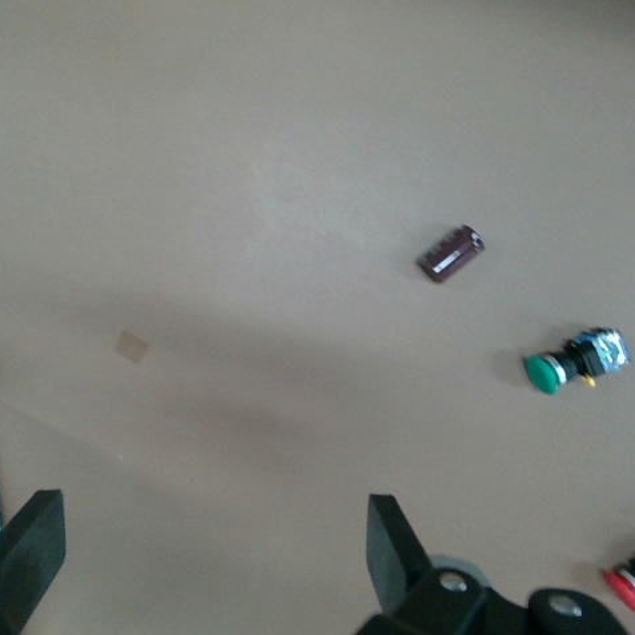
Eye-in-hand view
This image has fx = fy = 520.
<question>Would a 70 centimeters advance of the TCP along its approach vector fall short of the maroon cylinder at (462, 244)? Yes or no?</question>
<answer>No</answer>
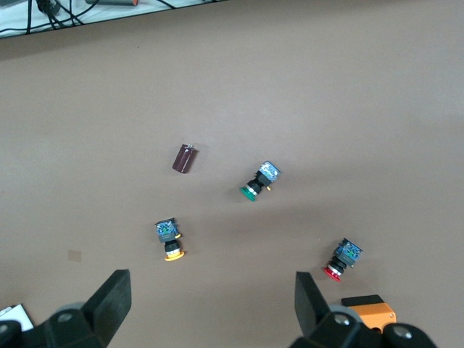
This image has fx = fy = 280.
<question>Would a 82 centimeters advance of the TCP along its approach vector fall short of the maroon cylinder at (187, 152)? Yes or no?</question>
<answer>No</answer>
